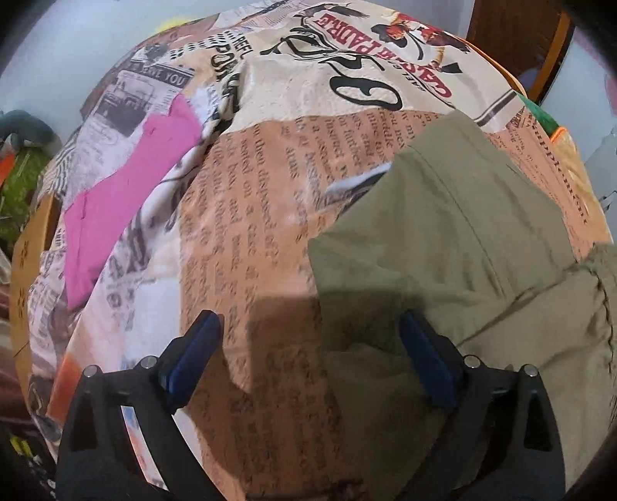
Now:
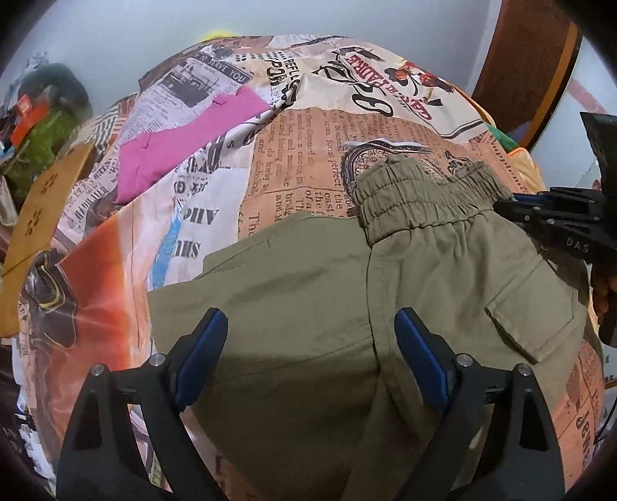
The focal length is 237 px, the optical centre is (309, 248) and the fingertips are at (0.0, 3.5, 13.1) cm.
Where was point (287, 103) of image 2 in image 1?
[224, 121]
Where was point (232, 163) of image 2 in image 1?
[158, 268]
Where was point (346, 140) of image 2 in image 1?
[329, 180]
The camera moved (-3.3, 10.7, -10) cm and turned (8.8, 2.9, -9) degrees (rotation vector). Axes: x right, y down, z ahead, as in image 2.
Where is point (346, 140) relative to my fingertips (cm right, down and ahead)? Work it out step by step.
In image 1: (329, 180)
Lens distortion: too large to triangulate
Depth ≈ 25.2 cm
Right of the camera ≈ 4.2 cm
Down from the camera ≈ -12.5 cm
From the fingertips = (right, down, depth) − fingertips = (4.2, -12.5, 25.2) − (0.0, 3.5, 13.1) = (4.2, -16.0, 12.1) cm
Between the fingers? no
